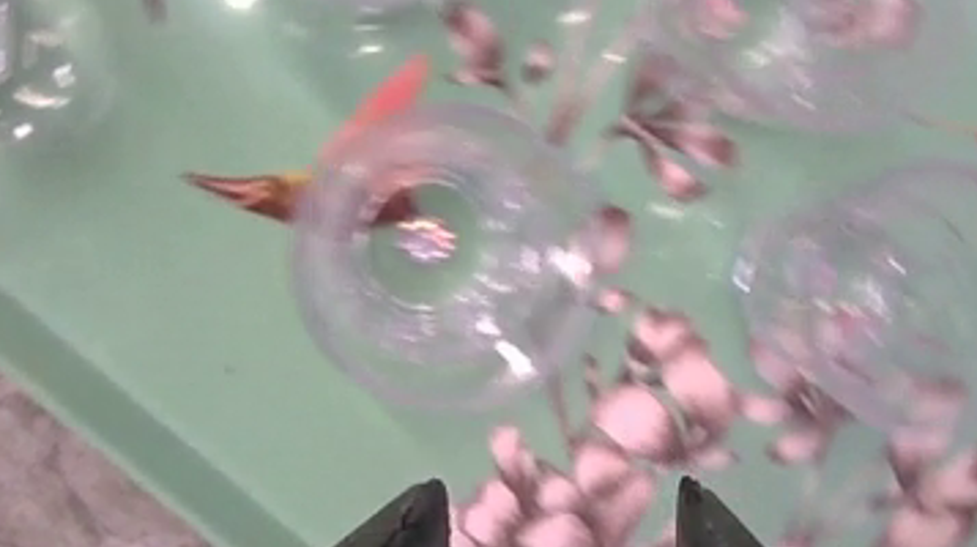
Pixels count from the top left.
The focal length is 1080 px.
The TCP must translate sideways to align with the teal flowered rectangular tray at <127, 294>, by 0.116 m to the left.
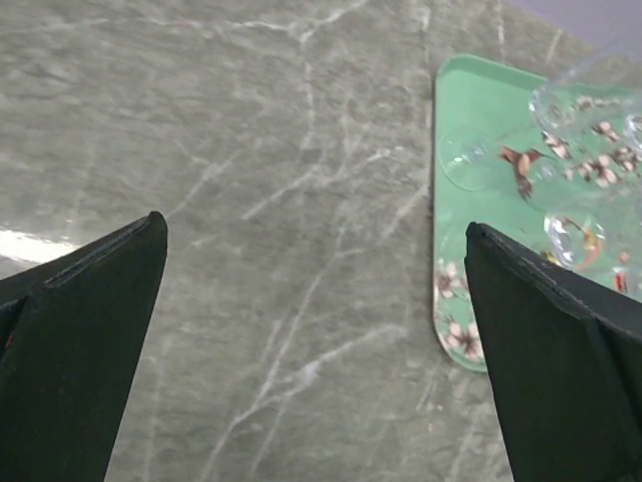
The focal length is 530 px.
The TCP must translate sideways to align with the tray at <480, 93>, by 0.155 m to the right.
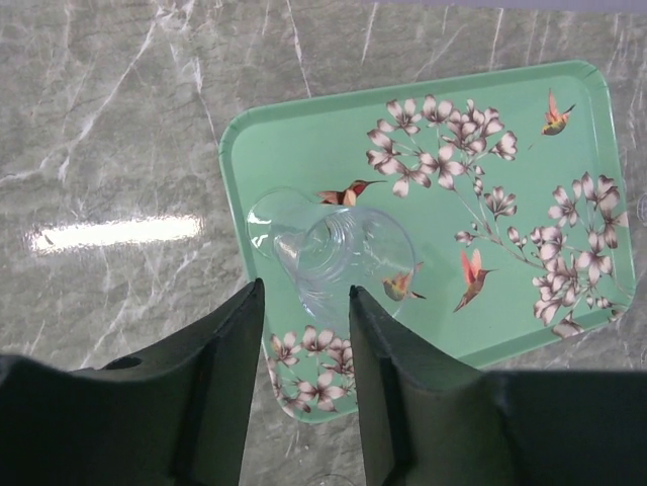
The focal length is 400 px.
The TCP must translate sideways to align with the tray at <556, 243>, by 0.278 m to the right.
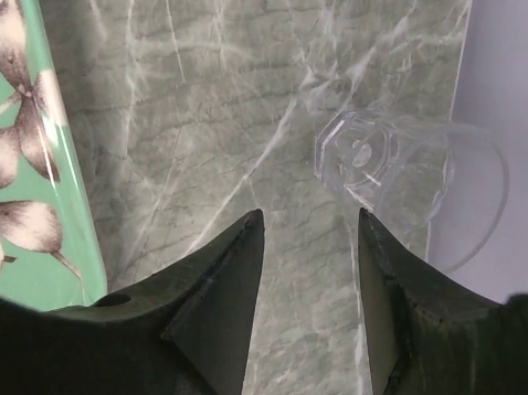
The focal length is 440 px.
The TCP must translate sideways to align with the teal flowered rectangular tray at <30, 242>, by 0.111 m to the left.
